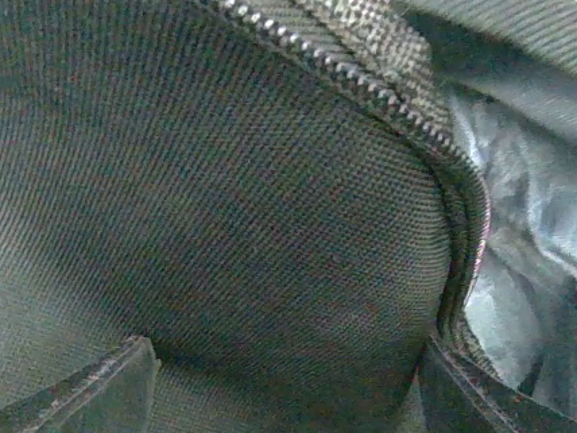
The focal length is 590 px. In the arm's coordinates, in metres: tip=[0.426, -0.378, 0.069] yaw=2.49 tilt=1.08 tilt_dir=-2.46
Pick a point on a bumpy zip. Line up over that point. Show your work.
Bumpy zip: pixel (329, 61)
Where the gripper would land: (284, 350)
Offset right in the picture ≈ -0.013 m (as if seen from straight overhead; perspective puts the point's pixel right of the landing spot)
Offset up in the picture ≈ 0.049 m
Picture right, in the arm's axes = (cos(yaw), sin(yaw)) = (cos(2.49), sin(2.49)) = (-0.795, 0.606)
Picture up, in the arm's axes = (-sin(yaw), cos(yaw)) = (-0.606, -0.795)
Move = offset right × picture right + offset up × picture up = -0.013 × (-0.795, 0.606) + 0.049 × (-0.606, -0.795) = (-0.019, -0.047) m
New position = tip + move = (0.426, -0.378) + (-0.019, -0.047) = (0.407, -0.425) m
Distance to move = √((-0.019)² + (-0.047)²) = 0.051 m
Lined up before the move (within 0.02 m)? 0.051 ≥ 0.02, so no
